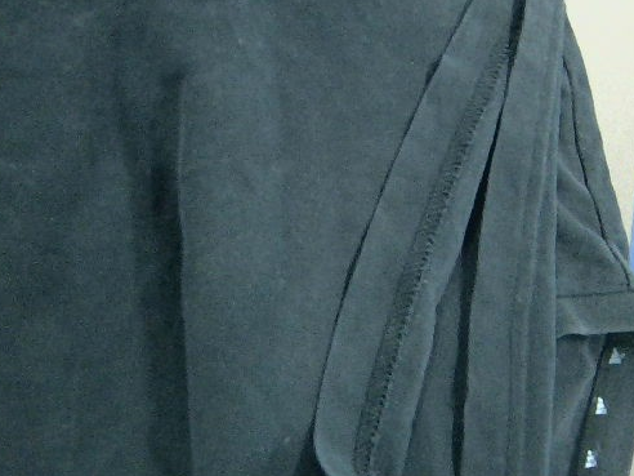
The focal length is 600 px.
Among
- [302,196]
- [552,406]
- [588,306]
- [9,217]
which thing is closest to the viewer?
[9,217]

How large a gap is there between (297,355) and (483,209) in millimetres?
87

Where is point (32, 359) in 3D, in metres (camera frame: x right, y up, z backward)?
(-0.073, -0.031, -0.153)

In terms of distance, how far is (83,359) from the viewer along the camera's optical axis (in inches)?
6.20

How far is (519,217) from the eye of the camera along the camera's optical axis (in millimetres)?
214

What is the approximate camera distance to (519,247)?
212mm

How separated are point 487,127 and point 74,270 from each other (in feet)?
0.478

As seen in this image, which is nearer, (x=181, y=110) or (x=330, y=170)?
(x=181, y=110)

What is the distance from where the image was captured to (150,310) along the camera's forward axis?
0.546 ft

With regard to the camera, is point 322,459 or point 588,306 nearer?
point 322,459

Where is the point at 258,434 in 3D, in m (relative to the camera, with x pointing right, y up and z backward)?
(-0.016, -0.055, -0.166)

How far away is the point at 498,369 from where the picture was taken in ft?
0.665

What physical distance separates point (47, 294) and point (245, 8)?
0.328ft

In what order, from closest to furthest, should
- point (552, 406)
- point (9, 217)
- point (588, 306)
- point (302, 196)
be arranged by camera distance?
point (9, 217) < point (302, 196) < point (552, 406) < point (588, 306)

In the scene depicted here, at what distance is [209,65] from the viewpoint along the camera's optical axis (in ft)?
0.558

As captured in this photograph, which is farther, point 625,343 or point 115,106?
point 625,343

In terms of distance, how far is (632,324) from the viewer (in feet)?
0.753

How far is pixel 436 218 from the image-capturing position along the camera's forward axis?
200 mm

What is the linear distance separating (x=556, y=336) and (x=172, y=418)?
0.139 meters

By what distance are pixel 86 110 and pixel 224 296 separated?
0.065 m

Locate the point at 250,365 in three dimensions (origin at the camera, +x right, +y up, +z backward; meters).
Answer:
(-0.018, -0.035, -0.165)

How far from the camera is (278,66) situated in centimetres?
18.6

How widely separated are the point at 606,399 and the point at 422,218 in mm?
110
